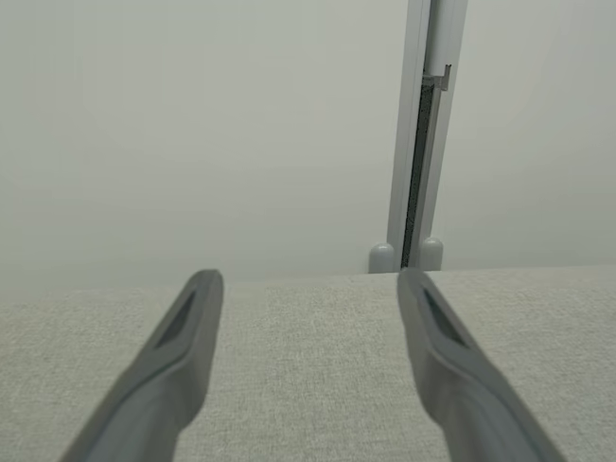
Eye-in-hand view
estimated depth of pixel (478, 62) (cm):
65.5
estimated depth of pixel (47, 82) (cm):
59.8
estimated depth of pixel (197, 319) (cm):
8.7
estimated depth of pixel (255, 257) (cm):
71.3
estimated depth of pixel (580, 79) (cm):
67.1
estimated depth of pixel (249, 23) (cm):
60.0
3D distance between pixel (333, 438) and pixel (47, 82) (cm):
58.2
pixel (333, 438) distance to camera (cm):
21.9
